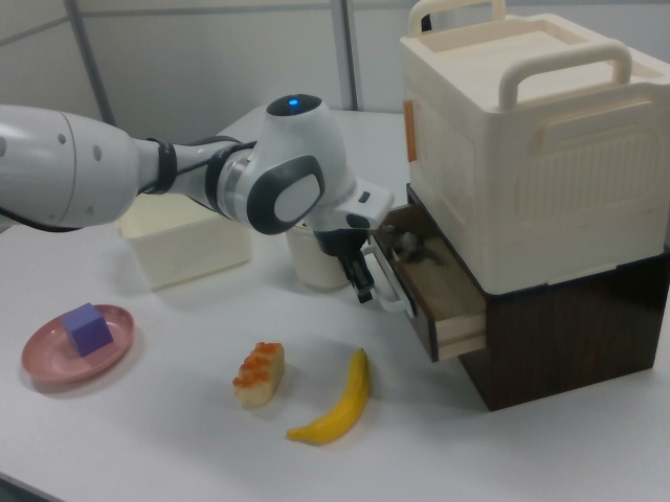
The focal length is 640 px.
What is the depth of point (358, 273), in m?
0.91
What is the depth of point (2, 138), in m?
0.53
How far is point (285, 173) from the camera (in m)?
0.74
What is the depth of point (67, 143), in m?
0.56
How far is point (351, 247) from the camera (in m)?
0.89
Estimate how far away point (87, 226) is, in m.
0.61
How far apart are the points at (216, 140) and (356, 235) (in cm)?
22.9
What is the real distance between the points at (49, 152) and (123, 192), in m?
0.08
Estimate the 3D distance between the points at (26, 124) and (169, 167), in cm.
23.1
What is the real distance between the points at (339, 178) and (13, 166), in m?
0.40
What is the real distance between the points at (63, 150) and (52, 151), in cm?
0.9
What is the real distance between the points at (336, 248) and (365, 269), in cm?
8.2
